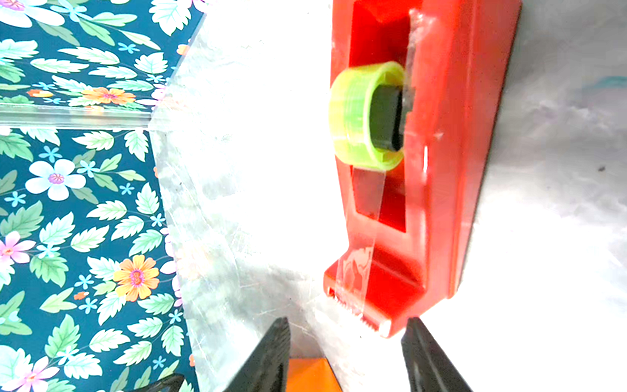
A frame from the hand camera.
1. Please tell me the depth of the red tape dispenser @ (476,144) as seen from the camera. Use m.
0.103 m
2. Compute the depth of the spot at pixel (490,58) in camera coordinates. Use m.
0.091 m
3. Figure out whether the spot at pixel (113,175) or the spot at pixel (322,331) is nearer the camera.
The spot at pixel (322,331)
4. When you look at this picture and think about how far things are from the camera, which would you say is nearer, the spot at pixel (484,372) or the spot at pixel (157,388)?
The spot at pixel (484,372)
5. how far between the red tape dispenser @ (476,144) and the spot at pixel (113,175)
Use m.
0.848 m
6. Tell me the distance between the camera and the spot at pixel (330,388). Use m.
0.249 m
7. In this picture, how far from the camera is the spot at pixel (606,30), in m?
0.084 m
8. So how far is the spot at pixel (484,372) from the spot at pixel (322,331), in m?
0.152 m
